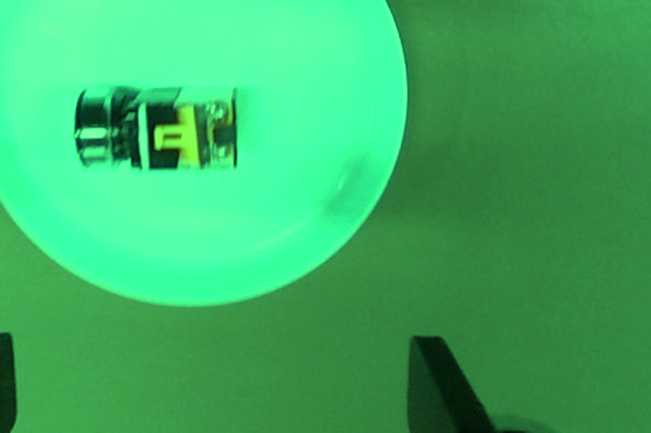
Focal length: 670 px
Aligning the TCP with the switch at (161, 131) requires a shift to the left.
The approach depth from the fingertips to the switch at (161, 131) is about 4.4 inches.
